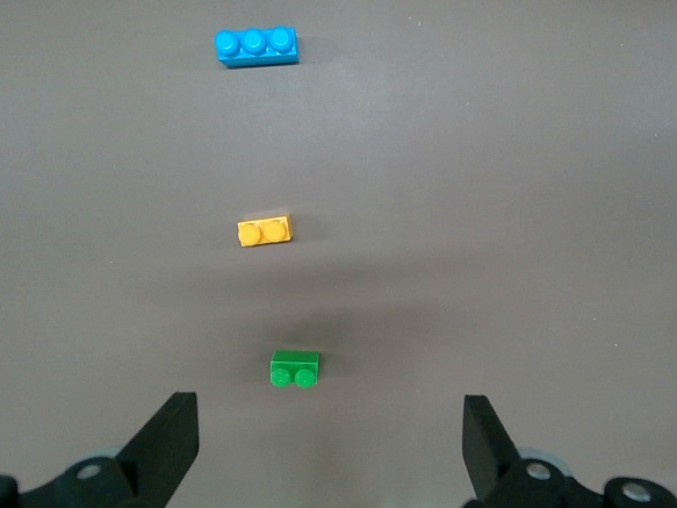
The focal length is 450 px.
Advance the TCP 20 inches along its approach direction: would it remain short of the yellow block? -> no
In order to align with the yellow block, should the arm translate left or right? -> left
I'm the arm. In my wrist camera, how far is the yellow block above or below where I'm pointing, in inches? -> up 1.3
